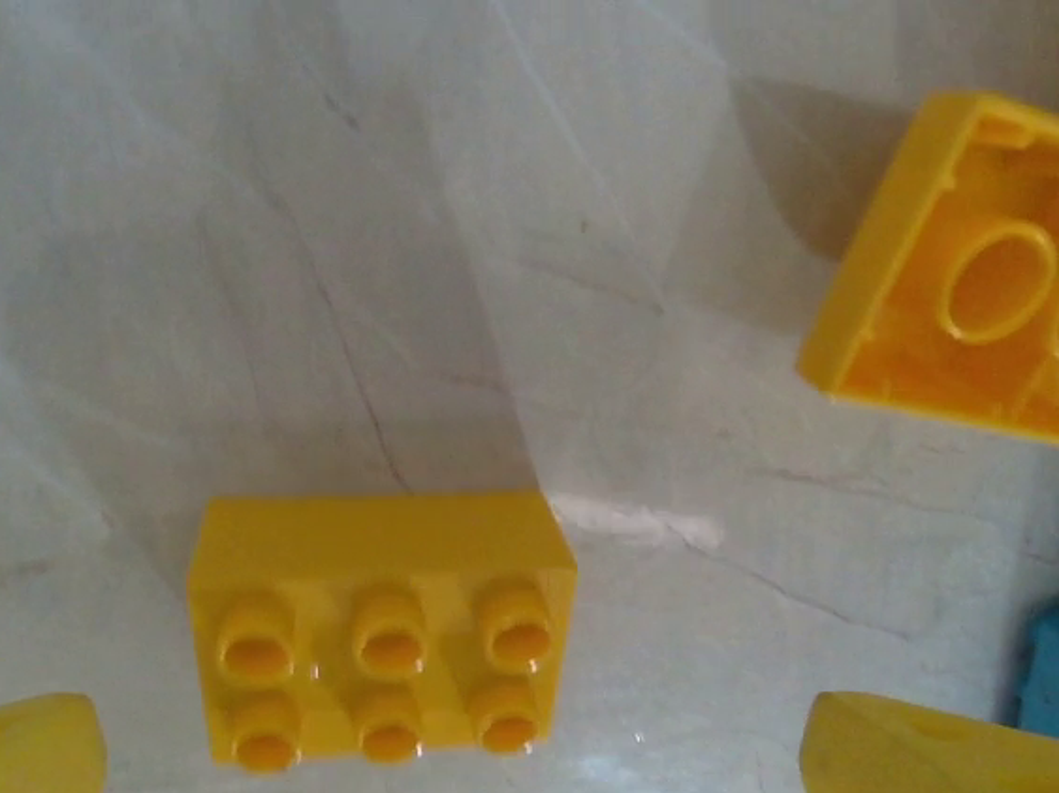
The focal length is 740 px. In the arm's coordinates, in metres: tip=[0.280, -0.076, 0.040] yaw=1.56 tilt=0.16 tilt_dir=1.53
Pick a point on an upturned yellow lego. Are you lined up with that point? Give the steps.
Upturned yellow lego: at (965, 301)
Going straight down, the gripper lands at: (445, 701)
Offset right in the image ≈ 0.058 m
Offset up in the image ≈ 0.052 m
Image right, in the arm's axes = (cos(yaw), sin(yaw)) = (cos(1.56), sin(1.56)) = (0.011, 1.000)
Image up, in the arm's axes = (-sin(yaw), cos(yaw)) = (-1.000, 0.011)
Move = offset right × image right + offset up × image up = 0.058 × (0.011, 1.000) + 0.052 × (-1.000, 0.011) = (-0.051, 0.059) m
Goal = tip + move = (0.280, -0.076) + (-0.051, 0.059) = (0.229, -0.017) m
Length of the move = √((-0.051)² + 0.059²) = 0.078 m
Lined up (within 0.02 m)? 0.078 ≥ 0.02, so no
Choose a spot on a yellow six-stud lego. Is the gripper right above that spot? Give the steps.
Yellow six-stud lego: at (382, 630)
Going straight down, the gripper lands at: (445, 701)
Offset right in the image ≈ -0.008 m
Offset up in the image ≈ 0.013 m
Image right, in the arm's axes = (cos(yaw), sin(yaw)) = (cos(1.56), sin(1.56)) = (0.011, 1.000)
Image up, in the arm's axes = (-sin(yaw), cos(yaw)) = (-1.000, 0.011)
Move = offset right × image right + offset up × image up = -0.008 × (0.011, 1.000) + 0.013 × (-1.000, 0.011) = (-0.013, -0.008) m
Goal = tip + move = (0.280, -0.076) + (-0.013, -0.008) = (0.267, -0.084) m
Length of the move = √((-0.013)² + (-0.008)²) = 0.015 m
Lined up (within 0.02 m)? 0.015 < 0.02, so yes
